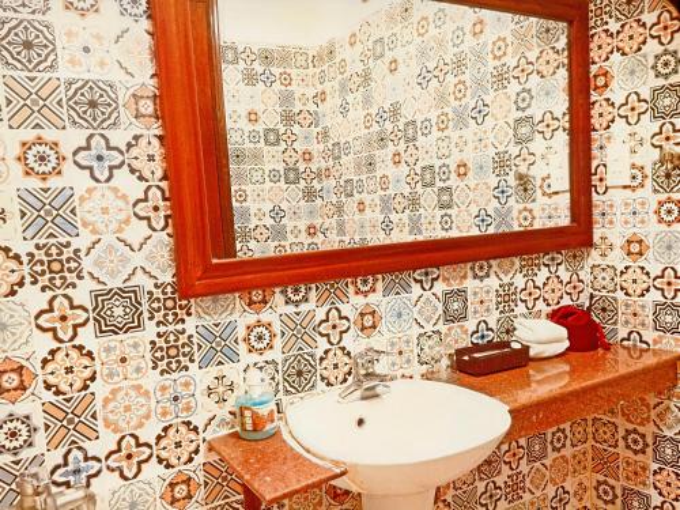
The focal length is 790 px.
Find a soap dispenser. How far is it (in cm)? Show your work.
Location: (256, 408)
Edge pixels: (256, 369), (256, 439)
Apparent span = 439 - 369 = 70 px
True span ~ 16.3 cm
Depth = focal length * true span / apparent span = 790 * 16.3 / 70 = 184.0 cm
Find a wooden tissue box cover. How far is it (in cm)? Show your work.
Location: (491, 358)
Edge pixels: (456, 362), (528, 355)
Apparent span = sqrt((528 - 456)**2 + (362 - 355)**2) = 72 px
True span ~ 19.8 cm
Depth = focal length * true span / apparent span = 790 * 19.8 / 72 = 217.2 cm
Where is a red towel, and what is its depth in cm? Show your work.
Location: (580, 329)
Edge pixels: (555, 309), (608, 348)
Apparent span = sqrt((608 - 555)**2 + (348 - 309)**2) = 66 px
True span ~ 19.6 cm
Depth = focal length * true span / apparent span = 790 * 19.6 / 66 = 234.6 cm
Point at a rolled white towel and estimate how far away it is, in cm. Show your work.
Location: (539, 331)
Edge pixels: (516, 328), (567, 335)
Apparent span = sqrt((567 - 516)**2 + (335 - 328)**2) = 51 px
True span ~ 14.9 cm
Depth = focal length * true span / apparent span = 790 * 14.9 / 51 = 230.8 cm
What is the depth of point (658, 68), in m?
2.23
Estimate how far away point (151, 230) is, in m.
1.78
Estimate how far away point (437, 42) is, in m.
2.17
